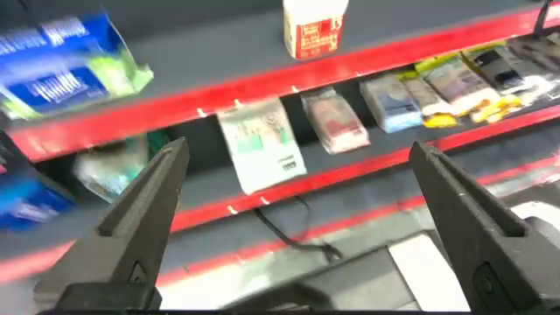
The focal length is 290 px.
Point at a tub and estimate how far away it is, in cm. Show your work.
Pixel: (313, 26)
Edge pixels: (283, 30), (342, 30)
Size in pixels = 342 - 283 = 59 px
Physical size ≈ 8.5 cm
Distance = focal length * physical size / size in pixels = 290 * 8.5 / 59 = 41.8 cm
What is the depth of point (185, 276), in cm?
101.8
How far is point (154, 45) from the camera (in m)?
0.466
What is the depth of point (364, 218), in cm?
112.4
